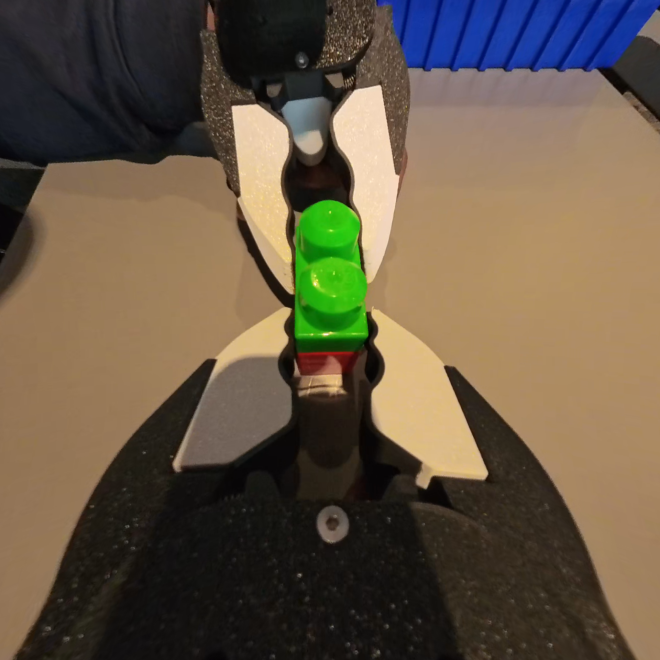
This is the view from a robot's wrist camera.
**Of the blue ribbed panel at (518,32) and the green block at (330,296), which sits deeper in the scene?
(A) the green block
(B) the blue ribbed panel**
B

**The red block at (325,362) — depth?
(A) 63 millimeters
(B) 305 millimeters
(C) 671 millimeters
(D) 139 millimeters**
D

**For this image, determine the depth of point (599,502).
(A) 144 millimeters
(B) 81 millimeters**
A

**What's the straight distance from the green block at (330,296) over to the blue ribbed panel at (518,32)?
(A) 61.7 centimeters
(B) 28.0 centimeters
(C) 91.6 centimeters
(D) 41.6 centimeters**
D

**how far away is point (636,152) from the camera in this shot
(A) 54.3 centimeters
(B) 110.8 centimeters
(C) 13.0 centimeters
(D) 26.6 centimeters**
D

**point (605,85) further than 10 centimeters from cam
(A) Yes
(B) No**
A

